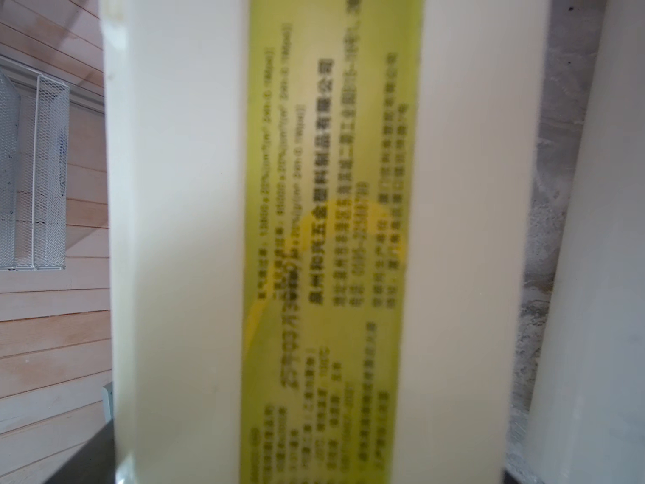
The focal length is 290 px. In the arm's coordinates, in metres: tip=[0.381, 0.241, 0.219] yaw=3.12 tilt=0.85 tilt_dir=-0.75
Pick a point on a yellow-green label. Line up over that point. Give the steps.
Yellow-green label: pixel (332, 52)
Where the gripper would land: (433, 326)
Offset right in the image ≈ 0.039 m (measured in the arm's xy plane; from this camera angle, the point appears left of the landing spot)
Offset up in the image ≈ 0.080 m
Image right, in the arm's axes = (cos(yaw), sin(yaw)) = (cos(3.12), sin(3.12)) = (-1.000, 0.022)
Image up, in the arm's axes = (-sin(yaw), cos(yaw)) = (-0.022, -1.000)
Move = offset right × image right + offset up × image up = 0.039 × (-1.000, 0.022) + 0.080 × (-0.022, -1.000) = (-0.041, -0.079) m
New position = tip + move = (0.381, 0.241) + (-0.041, -0.079) = (0.340, 0.162) m
Length of the move = √((-0.041)² + (-0.079)²) = 0.089 m
Lined up before the move (within 0.02 m)? 0.089 ≥ 0.02, so no
